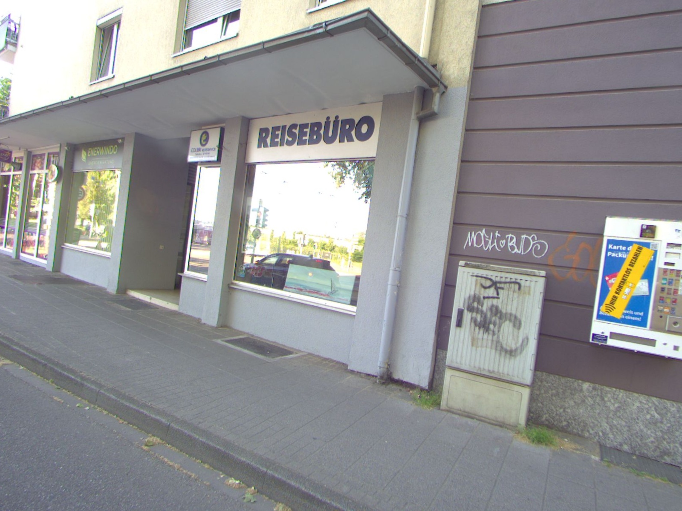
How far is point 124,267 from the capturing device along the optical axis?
8.67 metres

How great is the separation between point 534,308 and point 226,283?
4545mm

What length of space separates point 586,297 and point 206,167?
605cm

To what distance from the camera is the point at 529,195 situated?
13.1 ft

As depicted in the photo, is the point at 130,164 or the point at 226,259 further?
the point at 130,164

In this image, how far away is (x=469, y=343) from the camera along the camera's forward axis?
3841mm

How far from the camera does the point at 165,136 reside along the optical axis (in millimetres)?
8452

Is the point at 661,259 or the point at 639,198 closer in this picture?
the point at 661,259

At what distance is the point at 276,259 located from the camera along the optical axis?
900 cm

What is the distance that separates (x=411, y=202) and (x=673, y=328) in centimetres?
255

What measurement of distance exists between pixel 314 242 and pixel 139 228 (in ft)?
12.7

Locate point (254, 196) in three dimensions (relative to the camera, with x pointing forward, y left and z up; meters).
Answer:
(6.86, 1.39, 0.92)

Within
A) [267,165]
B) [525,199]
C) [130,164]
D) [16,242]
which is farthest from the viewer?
[16,242]

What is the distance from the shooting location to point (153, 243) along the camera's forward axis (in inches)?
359

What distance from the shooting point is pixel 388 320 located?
4.47 meters

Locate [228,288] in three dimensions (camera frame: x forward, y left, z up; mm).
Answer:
(6579, 1740, -506)

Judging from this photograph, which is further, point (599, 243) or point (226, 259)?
point (226, 259)

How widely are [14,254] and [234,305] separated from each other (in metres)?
10.3

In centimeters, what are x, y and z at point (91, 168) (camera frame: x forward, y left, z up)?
(1018, 588, 197)

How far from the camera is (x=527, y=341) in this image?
3603 mm

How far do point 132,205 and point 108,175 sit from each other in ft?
9.44

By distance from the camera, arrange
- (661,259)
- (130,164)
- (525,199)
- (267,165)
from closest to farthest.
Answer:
1. (661,259)
2. (525,199)
3. (267,165)
4. (130,164)

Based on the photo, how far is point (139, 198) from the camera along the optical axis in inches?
347
